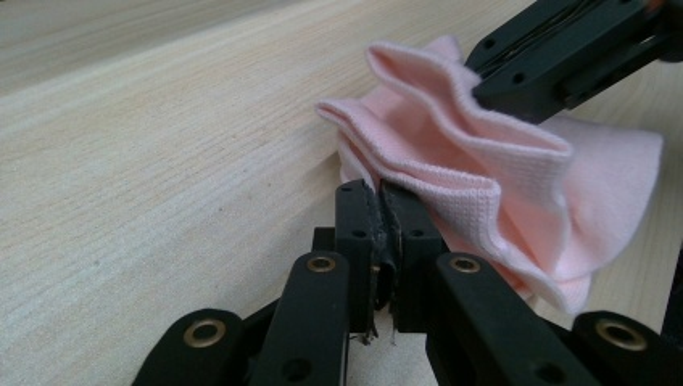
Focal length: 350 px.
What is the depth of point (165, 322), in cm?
8.8
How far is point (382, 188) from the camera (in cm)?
9.0
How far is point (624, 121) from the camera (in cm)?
19.2
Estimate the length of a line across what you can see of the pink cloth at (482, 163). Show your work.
True size ~ 8.2 cm
Endpoints: (349, 100), (631, 234)
Size in the image = sqrt((631 - 349)**2 + (234 - 100)**2) = 312 px
